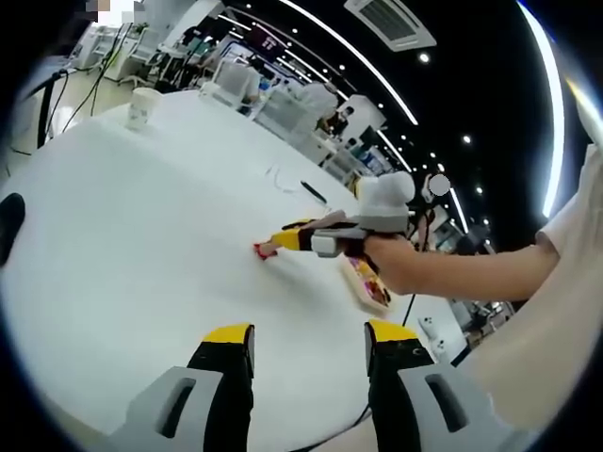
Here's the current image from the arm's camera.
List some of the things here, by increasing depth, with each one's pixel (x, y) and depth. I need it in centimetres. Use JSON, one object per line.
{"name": "wooden tray", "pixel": [355, 280], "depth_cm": 44.1}
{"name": "white office chair", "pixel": [233, 79], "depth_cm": 143.1}
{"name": "white office chair", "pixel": [282, 114], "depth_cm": 166.7}
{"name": "white office chair", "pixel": [342, 166], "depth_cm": 315.5}

